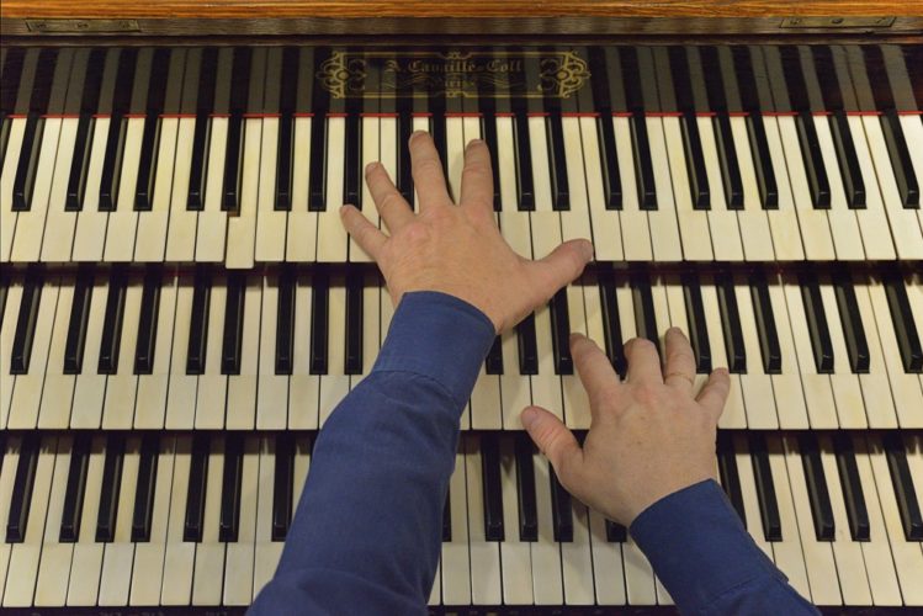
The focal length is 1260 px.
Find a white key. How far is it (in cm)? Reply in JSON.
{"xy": [244, 531], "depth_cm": 95.1}
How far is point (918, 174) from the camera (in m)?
1.004
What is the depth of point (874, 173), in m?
1.002
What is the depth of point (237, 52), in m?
0.924
